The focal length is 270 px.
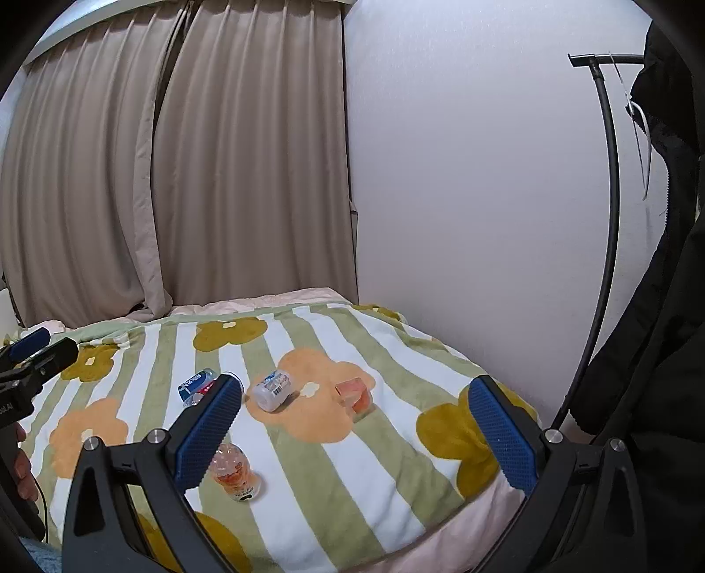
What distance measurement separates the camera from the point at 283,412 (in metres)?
0.444

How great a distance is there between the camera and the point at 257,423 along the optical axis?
415 millimetres

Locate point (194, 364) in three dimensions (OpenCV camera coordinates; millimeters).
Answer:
(-402, 171, 574)

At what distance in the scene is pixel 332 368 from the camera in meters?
0.579

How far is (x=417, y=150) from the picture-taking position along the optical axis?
69.8 cm

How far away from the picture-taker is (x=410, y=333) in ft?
2.360

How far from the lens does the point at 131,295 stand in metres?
0.848

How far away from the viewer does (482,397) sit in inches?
3.81

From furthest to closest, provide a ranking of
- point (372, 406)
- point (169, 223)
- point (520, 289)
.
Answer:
point (169, 223)
point (520, 289)
point (372, 406)

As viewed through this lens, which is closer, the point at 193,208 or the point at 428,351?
the point at 428,351

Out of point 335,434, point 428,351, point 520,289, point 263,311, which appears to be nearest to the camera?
point 335,434

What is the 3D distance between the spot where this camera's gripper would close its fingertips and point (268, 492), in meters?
0.308

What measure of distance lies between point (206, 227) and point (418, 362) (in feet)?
3.267

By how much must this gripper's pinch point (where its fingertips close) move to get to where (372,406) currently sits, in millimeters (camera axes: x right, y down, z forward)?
(32, 161, 323)

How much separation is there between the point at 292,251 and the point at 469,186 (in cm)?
79.9

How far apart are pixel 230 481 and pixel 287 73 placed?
1.391 m

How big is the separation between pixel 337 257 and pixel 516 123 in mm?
925

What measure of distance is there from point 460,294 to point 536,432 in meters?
0.659

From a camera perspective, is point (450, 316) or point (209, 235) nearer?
point (450, 316)

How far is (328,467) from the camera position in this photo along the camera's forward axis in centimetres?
33.4

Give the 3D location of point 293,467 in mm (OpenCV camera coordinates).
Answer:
(-91, 253, 331)

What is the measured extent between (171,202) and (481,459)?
53.15 inches

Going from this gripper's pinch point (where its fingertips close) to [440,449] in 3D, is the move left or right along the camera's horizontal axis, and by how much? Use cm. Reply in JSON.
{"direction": "right", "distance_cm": 12.9}

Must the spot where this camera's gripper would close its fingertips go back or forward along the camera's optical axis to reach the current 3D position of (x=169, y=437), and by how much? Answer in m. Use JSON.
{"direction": "back", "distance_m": 0.066}

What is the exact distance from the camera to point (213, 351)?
25.01 inches

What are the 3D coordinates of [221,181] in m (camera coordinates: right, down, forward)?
(-0.564, -0.487, 0.964)

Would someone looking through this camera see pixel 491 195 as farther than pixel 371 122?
No
